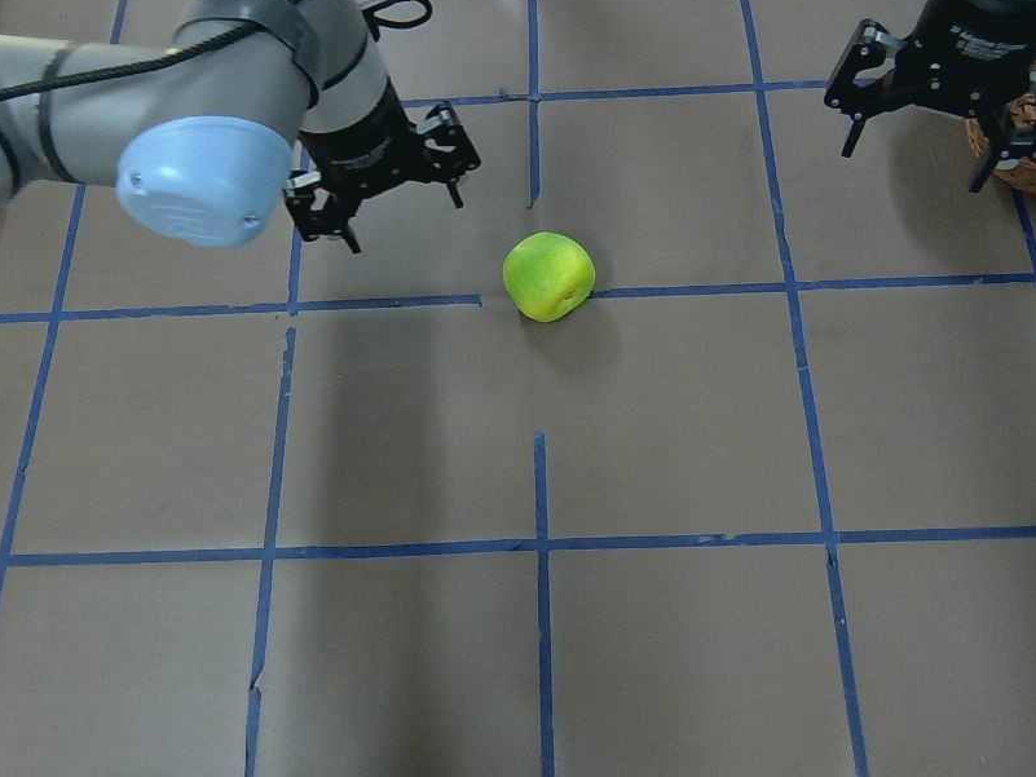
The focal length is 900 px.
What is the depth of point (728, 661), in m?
0.740
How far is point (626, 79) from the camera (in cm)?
98.6
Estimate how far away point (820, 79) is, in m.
0.973
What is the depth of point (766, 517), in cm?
78.3
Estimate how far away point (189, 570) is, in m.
0.794
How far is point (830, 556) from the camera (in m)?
0.770
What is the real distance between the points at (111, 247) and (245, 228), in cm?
55.8
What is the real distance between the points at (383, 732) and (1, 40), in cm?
89.0
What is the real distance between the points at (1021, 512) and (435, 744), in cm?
52.9
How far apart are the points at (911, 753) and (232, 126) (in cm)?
67.8
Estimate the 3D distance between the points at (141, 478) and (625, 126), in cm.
59.2
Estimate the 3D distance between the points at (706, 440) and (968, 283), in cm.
30.0
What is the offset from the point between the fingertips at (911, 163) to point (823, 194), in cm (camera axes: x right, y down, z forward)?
2.0, -0.9, 25.0
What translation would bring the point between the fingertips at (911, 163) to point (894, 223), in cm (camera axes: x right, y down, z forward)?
8.6, 2.1, 23.5
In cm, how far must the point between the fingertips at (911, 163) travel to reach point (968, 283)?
25.8
